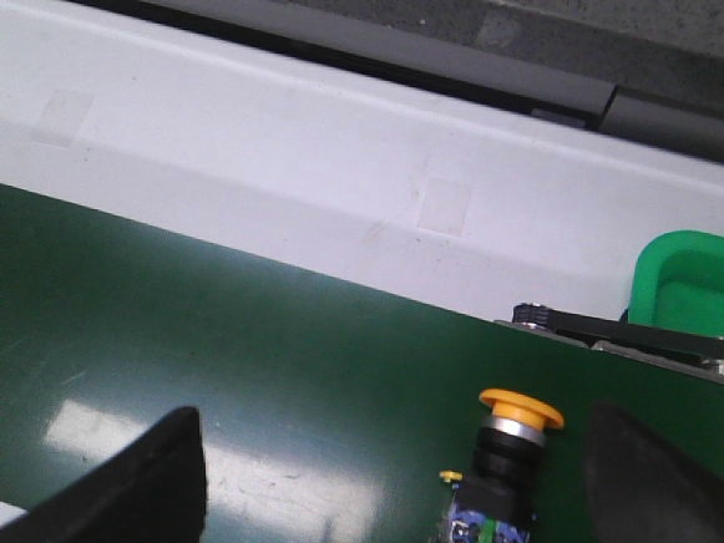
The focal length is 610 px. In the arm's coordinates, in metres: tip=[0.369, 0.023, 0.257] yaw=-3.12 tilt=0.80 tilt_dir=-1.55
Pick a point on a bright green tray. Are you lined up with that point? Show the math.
Bright green tray: pixel (702, 283)
Going straight down, the gripper lands at: (411, 523)
Gap right in the image: about 0.182 m
Gap up in the image: about 0.139 m
Image right, in the arm's axes = (cos(yaw), sin(yaw)) = (cos(-3.12), sin(-3.12)) = (-1.000, -0.022)
Image up, in the arm's axes = (-sin(yaw), cos(yaw)) = (0.022, -1.000)
Move = gap right * image right + gap up * image up = 0.182 * (-1.000, -0.022) + 0.139 * (0.022, -1.000) = (-0.179, -0.143) m
Goal = tip + move = (0.369, 0.023) + (-0.179, -0.143) = (0.190, -0.120) m
Distance to move = sqrt((-0.179)^2 + (-0.143)^2) = 0.229 m
Lined up (within 0.02 m)? 0.229 >= 0.02, so no
